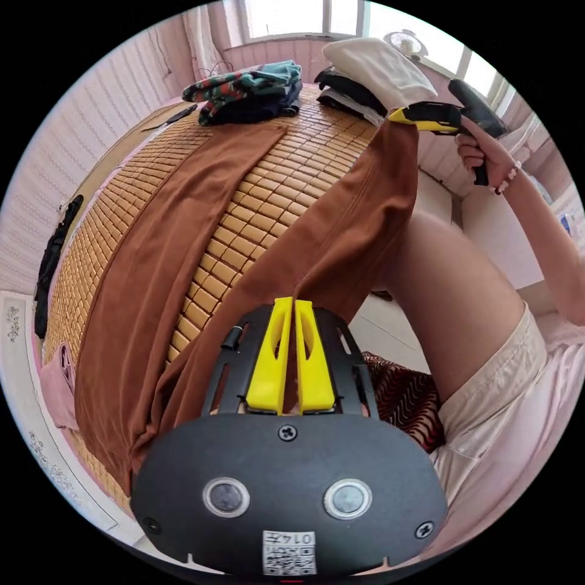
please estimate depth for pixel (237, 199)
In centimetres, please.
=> about 26.0 centimetres
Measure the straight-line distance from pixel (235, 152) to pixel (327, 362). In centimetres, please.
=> about 45.3 centimetres
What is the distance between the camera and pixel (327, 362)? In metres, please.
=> about 0.076 metres
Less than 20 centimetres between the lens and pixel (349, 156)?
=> nope
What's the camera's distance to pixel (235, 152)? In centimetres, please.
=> about 29.5 centimetres
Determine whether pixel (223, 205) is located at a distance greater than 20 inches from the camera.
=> nope
